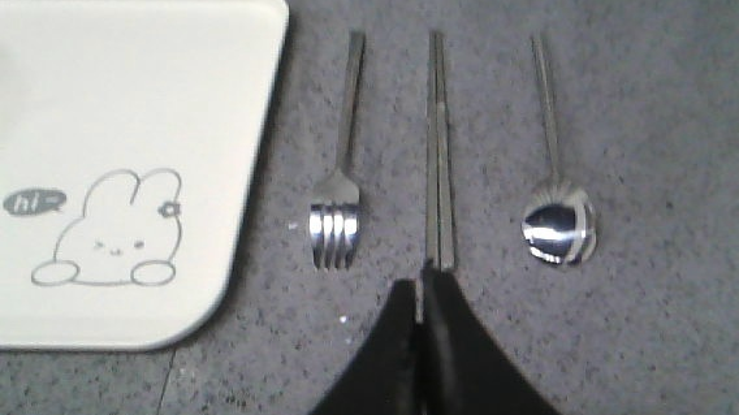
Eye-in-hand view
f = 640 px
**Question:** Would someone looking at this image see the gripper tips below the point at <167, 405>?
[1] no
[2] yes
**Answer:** [1] no

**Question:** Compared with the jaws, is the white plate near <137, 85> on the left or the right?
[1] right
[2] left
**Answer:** [2] left

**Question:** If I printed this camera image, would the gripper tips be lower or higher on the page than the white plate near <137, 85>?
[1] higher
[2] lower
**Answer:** [2] lower

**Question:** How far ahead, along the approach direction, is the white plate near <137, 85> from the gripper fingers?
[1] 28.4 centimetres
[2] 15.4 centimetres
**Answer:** [1] 28.4 centimetres

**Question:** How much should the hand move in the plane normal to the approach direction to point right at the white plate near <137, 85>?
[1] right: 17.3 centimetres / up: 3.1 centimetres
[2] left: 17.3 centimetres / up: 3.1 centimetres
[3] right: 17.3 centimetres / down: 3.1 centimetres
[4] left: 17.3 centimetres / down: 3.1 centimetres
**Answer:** [4] left: 17.3 centimetres / down: 3.1 centimetres

